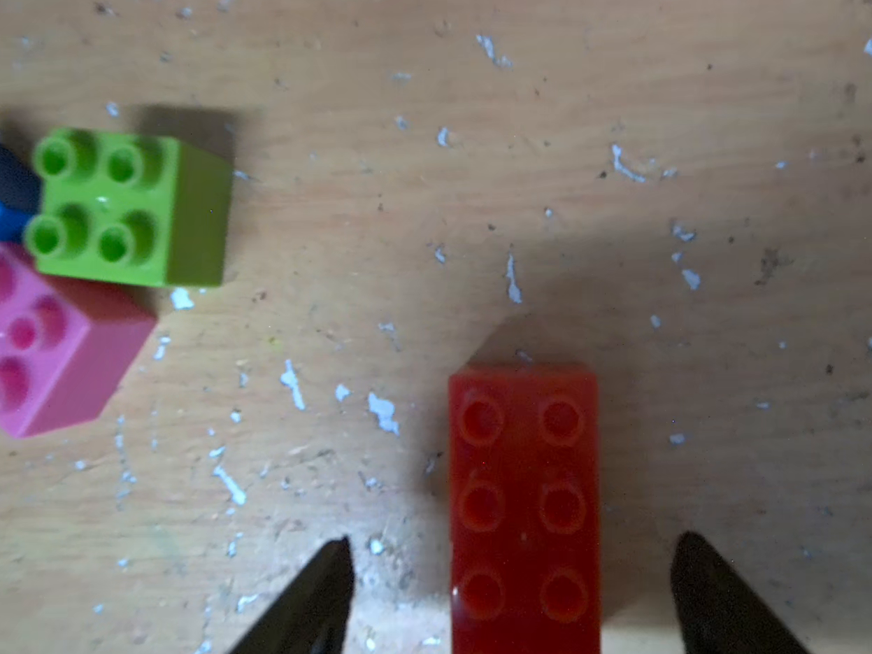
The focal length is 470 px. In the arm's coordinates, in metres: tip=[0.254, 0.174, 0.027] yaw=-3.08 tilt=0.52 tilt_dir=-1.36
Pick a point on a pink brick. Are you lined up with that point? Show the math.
Pink brick: pixel (33, 343)
Going straight down, the gripper lands at: (501, 563)
Error right in the image ≈ -0.106 m
Error up in the image ≈ 0.041 m
Image right, in the arm's axes = (cos(yaw), sin(yaw)) = (cos(-3.08), sin(-3.08)) = (-0.998, -0.062)
Image up, in the arm's axes = (-sin(yaw), cos(yaw)) = (0.062, -0.998)
Move = error right × image right + error up × image up = -0.106 × (-0.998, -0.062) + 0.041 × (0.062, -0.998) = (0.108, -0.034) m
Goal = tip + move = (0.254, 0.174) + (0.108, -0.034) = (0.362, 0.140) m
Distance to move = √(0.108² + (-0.034)²) = 0.113 m
Lined up (within 0.02 m)? 0.113 ≥ 0.02, so no
